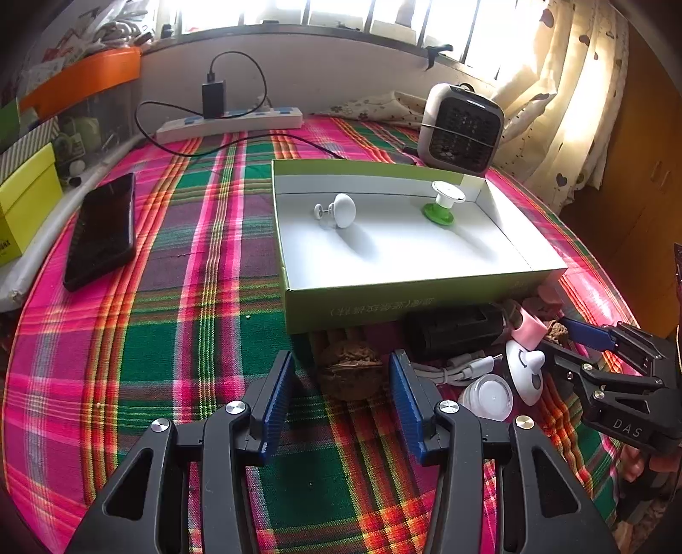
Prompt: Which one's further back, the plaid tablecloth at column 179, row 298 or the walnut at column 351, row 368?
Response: plaid tablecloth

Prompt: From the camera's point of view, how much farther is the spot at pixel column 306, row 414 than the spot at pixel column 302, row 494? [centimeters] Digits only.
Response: 2.5

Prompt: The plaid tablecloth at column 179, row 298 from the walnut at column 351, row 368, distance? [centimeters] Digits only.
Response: 11.2

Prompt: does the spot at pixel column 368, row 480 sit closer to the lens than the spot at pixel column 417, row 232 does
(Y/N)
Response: Y

